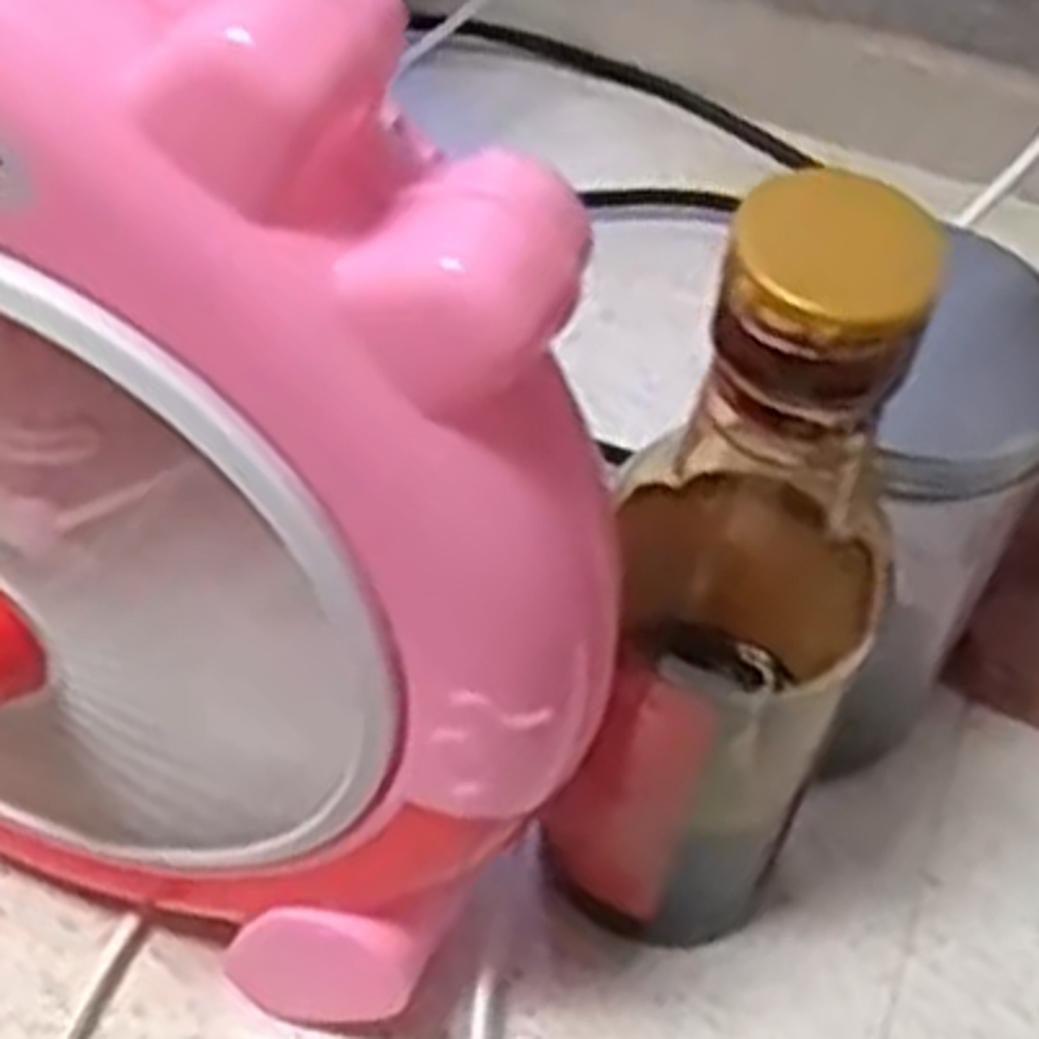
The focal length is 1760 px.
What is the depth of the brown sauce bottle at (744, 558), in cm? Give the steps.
Endpoints: (834, 170), (663, 946)
Physical span: about 18.5 cm
Apparent span = sqrt((834 - 663)^2 + (946 - 170)^2) = 795 px
Distance = focal length * physical span / apparent span = 1760 * 18.5 / 795 = 41.0 cm
